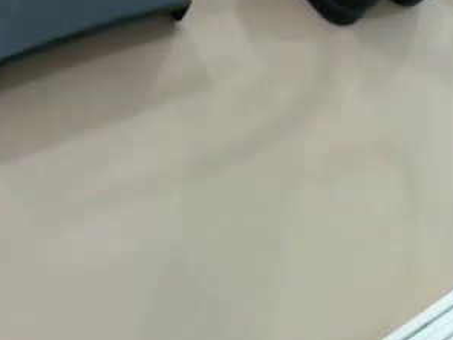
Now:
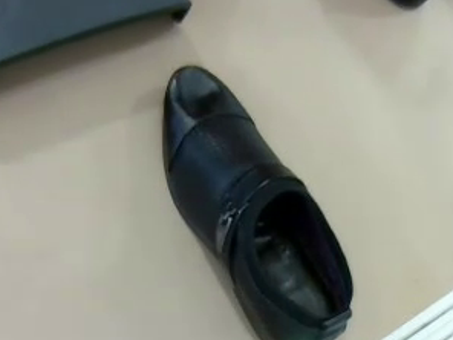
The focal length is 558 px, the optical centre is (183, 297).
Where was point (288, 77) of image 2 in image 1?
[288, 76]
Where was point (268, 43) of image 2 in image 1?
[268, 42]
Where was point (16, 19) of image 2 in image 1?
[15, 18]
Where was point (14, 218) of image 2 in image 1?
[14, 218]
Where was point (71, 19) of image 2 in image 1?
[70, 18]
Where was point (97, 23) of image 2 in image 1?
[96, 23]
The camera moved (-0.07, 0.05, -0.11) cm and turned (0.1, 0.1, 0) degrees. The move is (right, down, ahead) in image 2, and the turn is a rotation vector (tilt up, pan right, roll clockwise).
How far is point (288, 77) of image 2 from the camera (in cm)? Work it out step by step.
Match in image 1: (288, 76)
Lens distortion: too large to triangulate
Estimated depth: about 52.7 cm
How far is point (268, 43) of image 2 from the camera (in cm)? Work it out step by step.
Match in image 1: (268, 42)
Lens distortion: too large to triangulate
Estimated depth: about 52.9 cm
